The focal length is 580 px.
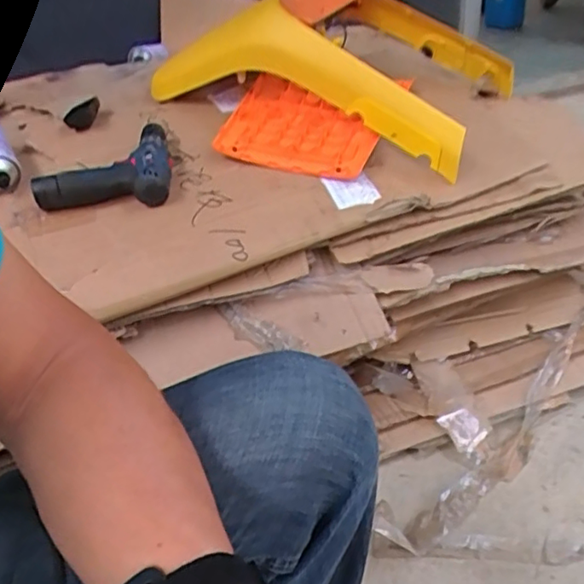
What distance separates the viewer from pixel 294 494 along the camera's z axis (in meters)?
0.325

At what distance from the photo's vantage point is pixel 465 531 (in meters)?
0.759

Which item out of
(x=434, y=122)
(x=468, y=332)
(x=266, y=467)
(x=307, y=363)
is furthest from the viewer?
(x=468, y=332)

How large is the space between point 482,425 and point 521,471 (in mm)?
84

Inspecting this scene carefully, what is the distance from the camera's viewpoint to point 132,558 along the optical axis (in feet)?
0.804

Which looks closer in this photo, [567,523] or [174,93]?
[567,523]

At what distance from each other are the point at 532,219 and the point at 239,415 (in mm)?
741

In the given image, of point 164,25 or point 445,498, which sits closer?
point 445,498

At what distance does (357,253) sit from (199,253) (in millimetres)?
231

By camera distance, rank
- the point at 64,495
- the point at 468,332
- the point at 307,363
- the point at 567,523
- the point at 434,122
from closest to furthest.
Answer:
the point at 64,495 → the point at 307,363 → the point at 567,523 → the point at 434,122 → the point at 468,332

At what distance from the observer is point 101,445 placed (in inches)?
10.98

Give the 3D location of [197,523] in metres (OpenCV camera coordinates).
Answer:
(-0.042, 0.102, 0.255)

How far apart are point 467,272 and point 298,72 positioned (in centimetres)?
41.7

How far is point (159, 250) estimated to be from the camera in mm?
800

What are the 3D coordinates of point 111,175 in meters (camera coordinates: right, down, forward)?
(-0.270, -0.175, 0.881)

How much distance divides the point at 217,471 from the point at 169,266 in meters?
0.499

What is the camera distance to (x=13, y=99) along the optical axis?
1227mm

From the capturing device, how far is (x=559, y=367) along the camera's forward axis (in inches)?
36.46

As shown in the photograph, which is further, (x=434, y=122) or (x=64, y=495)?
(x=434, y=122)

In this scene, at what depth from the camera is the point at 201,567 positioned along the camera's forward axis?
0.240 meters

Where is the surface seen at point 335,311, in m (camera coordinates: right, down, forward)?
(0.061, 0.027, 0.813)

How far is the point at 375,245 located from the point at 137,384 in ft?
1.969

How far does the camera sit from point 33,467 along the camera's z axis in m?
0.292
